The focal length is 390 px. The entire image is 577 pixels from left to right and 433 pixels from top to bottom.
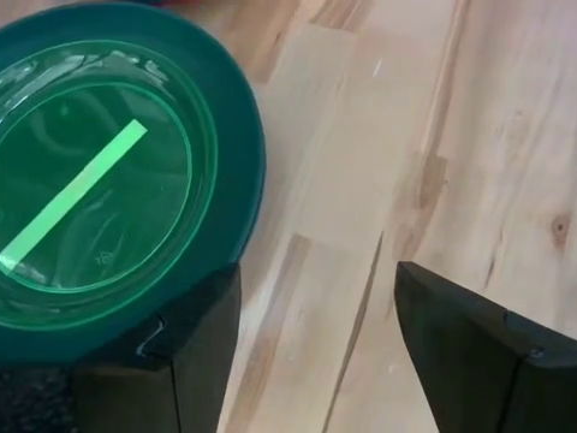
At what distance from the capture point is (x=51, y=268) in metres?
0.204

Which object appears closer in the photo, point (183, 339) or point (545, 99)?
point (183, 339)

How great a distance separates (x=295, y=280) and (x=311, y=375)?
4.6cm

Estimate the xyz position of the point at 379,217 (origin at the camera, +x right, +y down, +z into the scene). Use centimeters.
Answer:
(4.7, 0.0, 20.4)

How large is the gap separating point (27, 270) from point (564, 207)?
0.279m

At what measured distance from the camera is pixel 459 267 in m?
0.193

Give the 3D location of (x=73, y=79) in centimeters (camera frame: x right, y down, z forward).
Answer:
(-12.5, -8.0, 22.8)

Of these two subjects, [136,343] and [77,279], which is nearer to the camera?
[136,343]

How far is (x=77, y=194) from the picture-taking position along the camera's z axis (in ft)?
0.703

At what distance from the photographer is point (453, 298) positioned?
8.1 centimetres

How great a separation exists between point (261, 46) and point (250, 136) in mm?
82

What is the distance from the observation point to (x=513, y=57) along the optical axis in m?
0.221

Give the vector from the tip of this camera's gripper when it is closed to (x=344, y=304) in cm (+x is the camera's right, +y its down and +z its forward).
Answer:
(1.6, 2.6, 8.5)

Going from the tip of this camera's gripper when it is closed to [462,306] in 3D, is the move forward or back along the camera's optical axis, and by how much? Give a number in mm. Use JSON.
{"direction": "back", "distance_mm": 32}

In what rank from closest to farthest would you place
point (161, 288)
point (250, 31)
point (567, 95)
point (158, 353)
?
point (158, 353) → point (161, 288) → point (567, 95) → point (250, 31)

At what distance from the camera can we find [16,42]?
220mm

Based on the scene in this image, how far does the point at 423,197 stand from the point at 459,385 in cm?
14.2

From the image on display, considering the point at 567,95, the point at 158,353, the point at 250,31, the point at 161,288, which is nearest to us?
the point at 158,353

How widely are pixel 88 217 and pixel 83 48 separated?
0.324 feet

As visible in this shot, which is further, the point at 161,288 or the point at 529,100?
the point at 529,100

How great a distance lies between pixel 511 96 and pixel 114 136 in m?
0.224

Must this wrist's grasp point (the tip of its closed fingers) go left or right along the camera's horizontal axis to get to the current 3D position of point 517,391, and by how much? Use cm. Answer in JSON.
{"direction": "right", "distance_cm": 2.3}

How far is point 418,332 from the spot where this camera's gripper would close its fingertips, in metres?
0.028

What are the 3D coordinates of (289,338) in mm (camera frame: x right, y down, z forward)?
(0, 60, 192)

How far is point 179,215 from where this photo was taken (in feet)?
0.668

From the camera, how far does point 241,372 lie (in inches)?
7.48

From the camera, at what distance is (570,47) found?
21.9 centimetres
